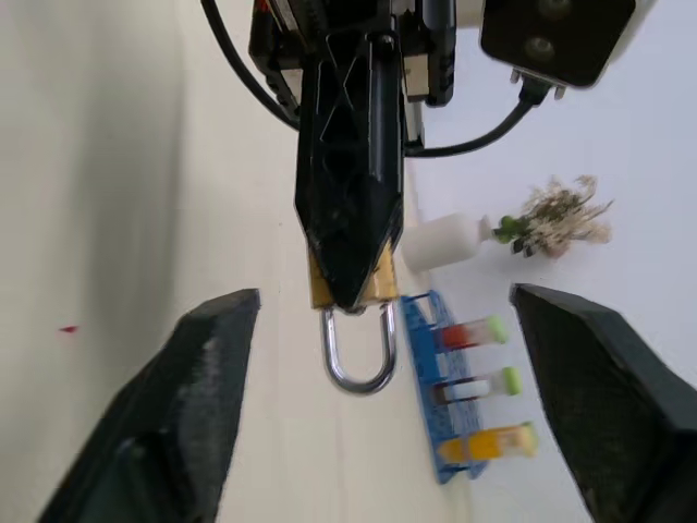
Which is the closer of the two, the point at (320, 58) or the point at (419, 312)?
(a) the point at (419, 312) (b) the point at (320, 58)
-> b
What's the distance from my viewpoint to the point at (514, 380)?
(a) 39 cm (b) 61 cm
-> b
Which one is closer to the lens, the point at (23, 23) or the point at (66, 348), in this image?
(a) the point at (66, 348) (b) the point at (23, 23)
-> a
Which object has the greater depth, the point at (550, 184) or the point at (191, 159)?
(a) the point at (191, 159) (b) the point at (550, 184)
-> b
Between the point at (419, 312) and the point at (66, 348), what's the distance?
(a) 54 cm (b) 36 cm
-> a
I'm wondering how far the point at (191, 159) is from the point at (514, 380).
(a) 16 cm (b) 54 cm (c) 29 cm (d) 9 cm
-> b
